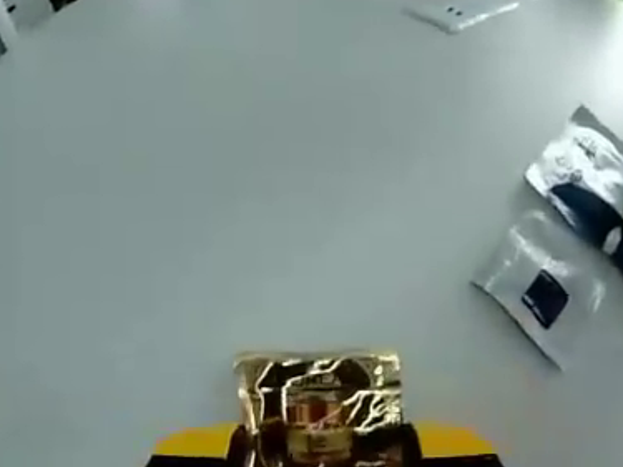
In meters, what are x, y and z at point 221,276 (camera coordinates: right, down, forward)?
(-0.039, 0.018, 0.150)

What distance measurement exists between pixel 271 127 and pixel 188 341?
0.399 ft

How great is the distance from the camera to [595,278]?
137 mm

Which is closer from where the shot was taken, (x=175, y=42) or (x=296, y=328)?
(x=296, y=328)

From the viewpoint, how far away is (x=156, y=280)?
150mm

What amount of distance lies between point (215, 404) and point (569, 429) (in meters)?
0.153

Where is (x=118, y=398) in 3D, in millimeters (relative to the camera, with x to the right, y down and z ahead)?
(-85, 69, 124)

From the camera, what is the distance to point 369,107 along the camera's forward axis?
0.197 meters

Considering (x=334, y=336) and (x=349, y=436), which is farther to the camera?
(x=334, y=336)

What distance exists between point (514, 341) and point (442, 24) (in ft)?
0.869

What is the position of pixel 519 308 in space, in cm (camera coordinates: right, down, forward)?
(9.1, 3.1, 13.4)

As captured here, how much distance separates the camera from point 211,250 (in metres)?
0.156

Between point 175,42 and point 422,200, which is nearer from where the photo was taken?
point 422,200

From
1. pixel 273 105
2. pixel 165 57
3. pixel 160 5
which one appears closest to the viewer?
pixel 273 105

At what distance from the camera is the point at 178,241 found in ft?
0.523

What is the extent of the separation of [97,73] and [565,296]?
0.376 metres

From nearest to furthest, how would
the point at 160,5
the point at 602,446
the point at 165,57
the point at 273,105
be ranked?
the point at 602,446, the point at 273,105, the point at 165,57, the point at 160,5

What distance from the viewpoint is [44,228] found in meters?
0.172

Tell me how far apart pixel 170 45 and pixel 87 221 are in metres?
0.176

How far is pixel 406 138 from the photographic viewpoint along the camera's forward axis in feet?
0.601

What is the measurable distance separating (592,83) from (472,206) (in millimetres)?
225

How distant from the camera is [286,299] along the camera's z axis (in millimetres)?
143

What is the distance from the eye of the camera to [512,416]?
112 millimetres
